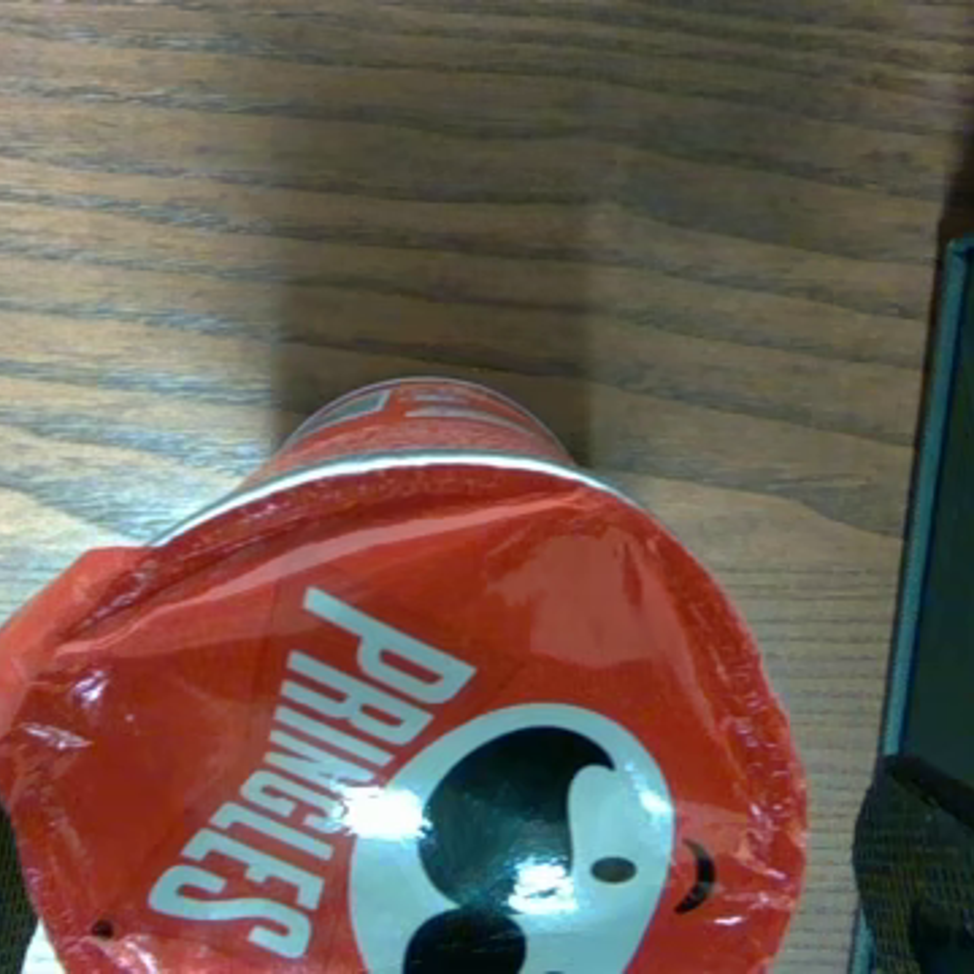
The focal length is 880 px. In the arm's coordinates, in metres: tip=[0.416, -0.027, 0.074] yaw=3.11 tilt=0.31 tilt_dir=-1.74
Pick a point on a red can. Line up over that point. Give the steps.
Red can: pixel (385, 742)
Going straight down, the gripper lands at: (441, 798)
Gap right in the picture ≈ -0.005 m
Gap up in the picture ≈ 0.015 m
Picture right, in the arm's axes = (cos(yaw), sin(yaw)) = (cos(3.11), sin(3.11)) = (-1.000, 0.032)
Picture up, in the arm's axes = (-sin(yaw), cos(yaw)) = (-0.032, -1.000)
Move = gap right × picture right + gap up × picture up = -0.005 × (-1.000, 0.032) + 0.015 × (-0.032, -1.000) = (0.005, -0.015) m
New position = tip + move = (0.416, -0.027) + (0.005, -0.015) = (0.421, -0.042) m
Length of the move = √(0.005² + (-0.015)²) = 0.016 m
Lined up before moving (within 0.02 m)? 0.016 < 0.02, so yes
